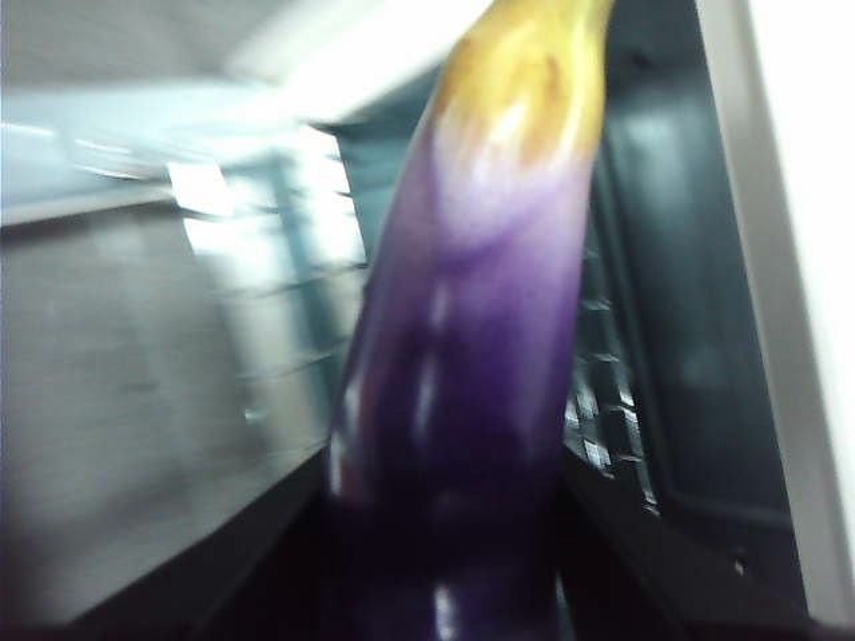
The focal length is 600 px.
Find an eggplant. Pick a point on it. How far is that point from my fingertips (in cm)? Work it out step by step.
Where the fingertips would meet: pixel (442, 463), depth: about 12.3 cm
Eggplant: pixel (444, 454), depth: about 8.3 cm
Forward = object depth - fingertip depth = 8.3 - 12.3 = -4.0 cm
Right of the fingertips: about 0.0 cm
Down from the fingertips: about -1.1 cm
Total distance = sqrt(forward^2 + right^2 + down^2) = sqrt((-4.0)^2 + 0.0^2 + (-1.1)^2) = 4.1 cm
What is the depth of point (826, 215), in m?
0.115
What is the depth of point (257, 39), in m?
0.208
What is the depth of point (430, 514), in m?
0.084
